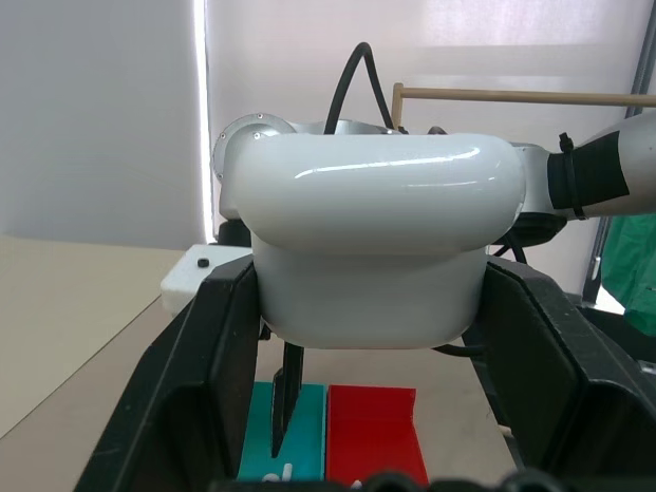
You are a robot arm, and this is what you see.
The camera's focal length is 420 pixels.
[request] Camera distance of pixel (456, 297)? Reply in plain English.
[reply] The distance from the camera to pixel (456, 297) is 8.9 cm.
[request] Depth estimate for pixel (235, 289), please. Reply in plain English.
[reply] Pixel (235, 289) lies at roughly 8.1 cm from the camera.
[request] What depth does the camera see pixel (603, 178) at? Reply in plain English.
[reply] The distance between the lens and pixel (603, 178) is 28.4 cm.
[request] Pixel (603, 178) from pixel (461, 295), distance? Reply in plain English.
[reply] The distance separating pixel (603, 178) and pixel (461, 295) is roughly 26.0 cm.
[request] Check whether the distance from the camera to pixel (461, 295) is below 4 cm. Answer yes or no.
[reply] no
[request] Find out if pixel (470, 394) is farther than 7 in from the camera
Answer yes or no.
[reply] yes
